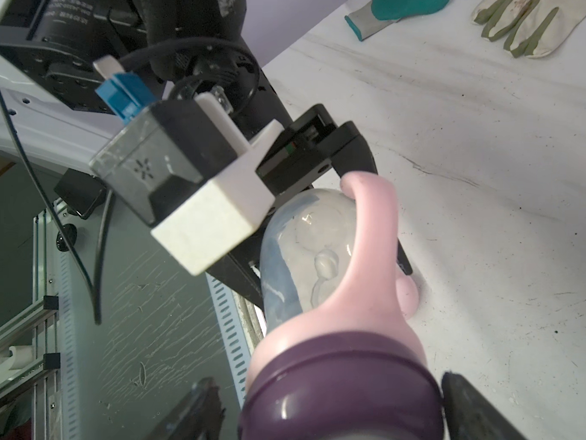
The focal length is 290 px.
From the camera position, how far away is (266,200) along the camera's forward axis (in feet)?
0.350

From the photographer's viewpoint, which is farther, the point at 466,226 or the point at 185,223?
the point at 466,226

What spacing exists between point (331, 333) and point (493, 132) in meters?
0.439

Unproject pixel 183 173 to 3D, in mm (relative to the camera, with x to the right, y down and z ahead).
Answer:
(-31, -12, 88)

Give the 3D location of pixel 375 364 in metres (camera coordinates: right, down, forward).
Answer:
(0.022, 0.036, 0.073)

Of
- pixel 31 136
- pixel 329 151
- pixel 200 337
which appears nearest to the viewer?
pixel 329 151

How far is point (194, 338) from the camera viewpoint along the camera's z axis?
51.2 cm

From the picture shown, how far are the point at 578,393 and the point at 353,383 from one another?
0.379m

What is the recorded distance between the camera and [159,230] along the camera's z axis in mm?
95

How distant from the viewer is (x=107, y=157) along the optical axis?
0.291 ft

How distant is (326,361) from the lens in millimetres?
74

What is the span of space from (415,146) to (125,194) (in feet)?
1.413

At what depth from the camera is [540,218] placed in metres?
0.330

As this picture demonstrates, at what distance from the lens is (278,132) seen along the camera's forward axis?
0.486ft

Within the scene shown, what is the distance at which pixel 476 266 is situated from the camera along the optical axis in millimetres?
347

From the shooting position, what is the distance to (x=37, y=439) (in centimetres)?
60.8

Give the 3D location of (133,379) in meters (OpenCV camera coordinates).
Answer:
(-0.281, 0.268, 0.546)

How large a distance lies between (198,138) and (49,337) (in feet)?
2.675

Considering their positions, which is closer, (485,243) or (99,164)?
(99,164)

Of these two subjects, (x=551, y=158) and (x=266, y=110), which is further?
(x=551, y=158)

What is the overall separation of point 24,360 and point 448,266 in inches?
34.35

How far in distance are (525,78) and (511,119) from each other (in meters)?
0.067

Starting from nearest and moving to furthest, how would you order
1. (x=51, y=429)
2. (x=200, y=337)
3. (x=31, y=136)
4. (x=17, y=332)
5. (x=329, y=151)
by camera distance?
(x=329, y=151) < (x=31, y=136) < (x=200, y=337) < (x=51, y=429) < (x=17, y=332)
